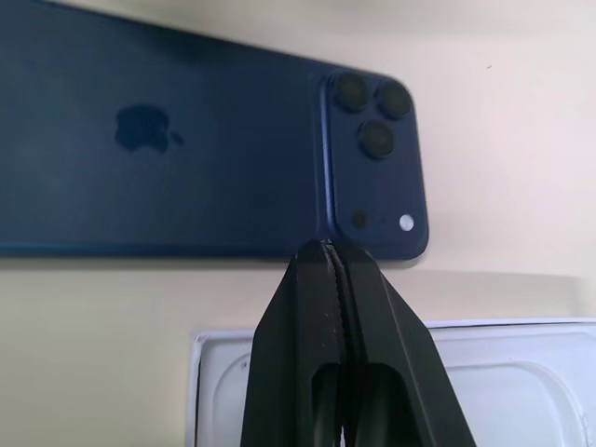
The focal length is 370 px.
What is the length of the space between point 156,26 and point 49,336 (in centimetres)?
10.1

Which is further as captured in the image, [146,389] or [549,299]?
[549,299]

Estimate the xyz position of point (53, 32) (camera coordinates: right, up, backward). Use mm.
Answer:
(-72, 57, -109)

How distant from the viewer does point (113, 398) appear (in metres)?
0.10

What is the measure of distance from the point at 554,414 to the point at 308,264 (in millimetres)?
126

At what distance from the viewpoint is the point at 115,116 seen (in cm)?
11.1

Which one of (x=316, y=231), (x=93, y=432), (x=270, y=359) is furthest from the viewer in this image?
(x=316, y=231)

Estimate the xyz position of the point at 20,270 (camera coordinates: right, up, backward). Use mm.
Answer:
(-74, -13, -99)

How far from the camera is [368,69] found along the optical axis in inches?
6.07

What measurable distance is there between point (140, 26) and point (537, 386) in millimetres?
190

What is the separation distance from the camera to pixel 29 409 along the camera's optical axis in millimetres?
93

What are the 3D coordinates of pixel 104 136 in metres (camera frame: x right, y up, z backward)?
(-0.056, 0.026, -0.109)

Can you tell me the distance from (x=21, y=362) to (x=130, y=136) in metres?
0.07

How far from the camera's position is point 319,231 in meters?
0.12

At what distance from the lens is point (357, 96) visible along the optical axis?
0.450 ft

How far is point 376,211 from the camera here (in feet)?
0.43

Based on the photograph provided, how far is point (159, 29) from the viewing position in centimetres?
12.1

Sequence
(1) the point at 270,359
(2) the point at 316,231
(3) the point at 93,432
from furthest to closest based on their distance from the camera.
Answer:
(2) the point at 316,231 → (3) the point at 93,432 → (1) the point at 270,359

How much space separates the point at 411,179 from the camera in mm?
140

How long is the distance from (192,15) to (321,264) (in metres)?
0.11

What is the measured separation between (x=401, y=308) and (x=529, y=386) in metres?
0.10

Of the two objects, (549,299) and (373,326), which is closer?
(373,326)

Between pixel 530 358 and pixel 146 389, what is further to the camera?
pixel 530 358
